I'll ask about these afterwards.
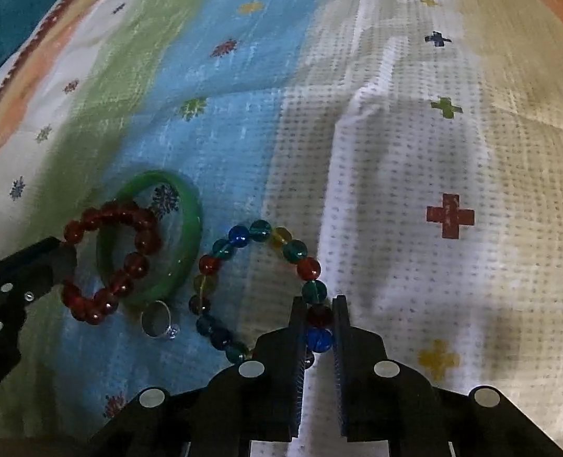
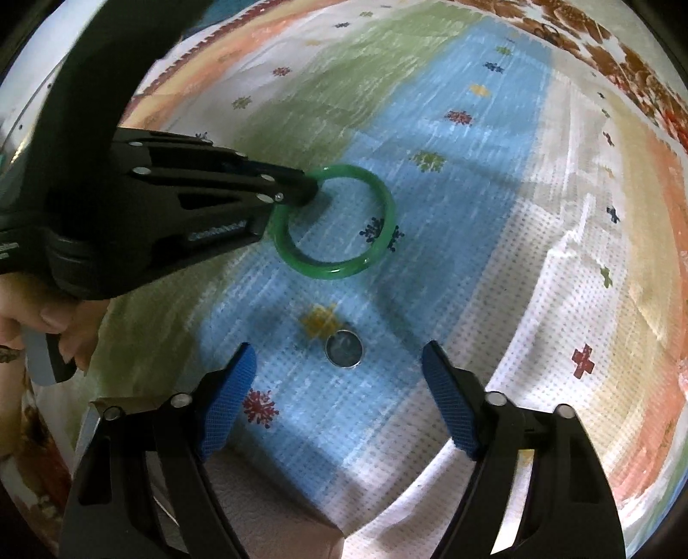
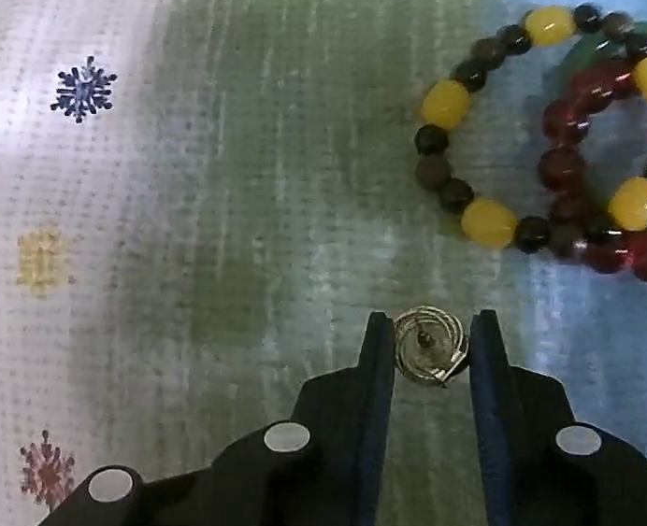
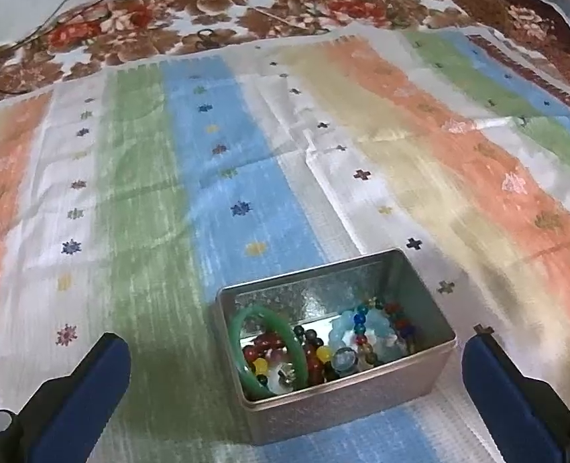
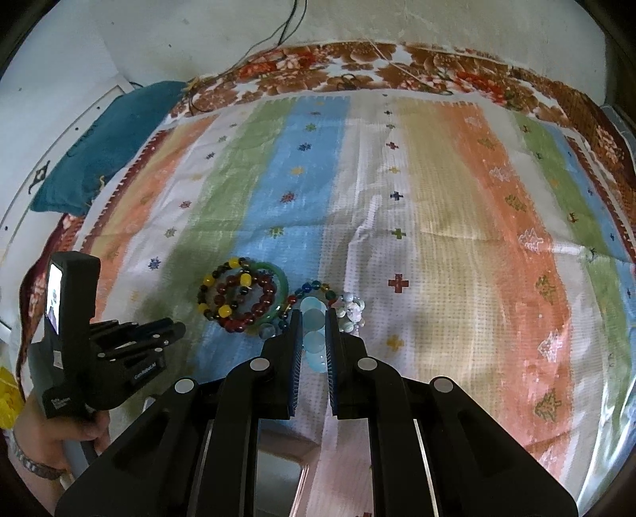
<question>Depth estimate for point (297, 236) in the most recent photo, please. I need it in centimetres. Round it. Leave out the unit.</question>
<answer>28</answer>
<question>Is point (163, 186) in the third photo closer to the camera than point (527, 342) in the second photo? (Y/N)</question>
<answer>N</answer>
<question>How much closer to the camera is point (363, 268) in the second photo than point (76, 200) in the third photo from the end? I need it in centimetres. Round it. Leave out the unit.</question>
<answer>2</answer>
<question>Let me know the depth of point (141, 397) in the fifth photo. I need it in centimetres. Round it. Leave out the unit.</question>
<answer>20</answer>
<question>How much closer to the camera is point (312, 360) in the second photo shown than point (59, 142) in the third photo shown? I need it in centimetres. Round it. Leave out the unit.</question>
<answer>3</answer>
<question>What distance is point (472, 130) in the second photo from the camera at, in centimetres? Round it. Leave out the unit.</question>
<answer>15</answer>
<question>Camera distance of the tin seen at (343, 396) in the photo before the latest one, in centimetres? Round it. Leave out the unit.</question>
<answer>23</answer>
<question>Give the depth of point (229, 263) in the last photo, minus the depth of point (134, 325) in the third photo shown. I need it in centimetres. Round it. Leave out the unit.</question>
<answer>13</answer>
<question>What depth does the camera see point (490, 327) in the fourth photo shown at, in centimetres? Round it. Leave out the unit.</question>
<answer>30</answer>
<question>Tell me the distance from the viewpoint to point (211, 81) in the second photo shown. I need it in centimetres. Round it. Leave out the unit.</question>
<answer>22</answer>
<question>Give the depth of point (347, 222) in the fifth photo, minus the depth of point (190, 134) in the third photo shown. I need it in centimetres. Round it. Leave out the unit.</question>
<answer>11</answer>
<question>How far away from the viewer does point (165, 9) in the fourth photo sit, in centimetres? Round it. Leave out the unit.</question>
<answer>88</answer>
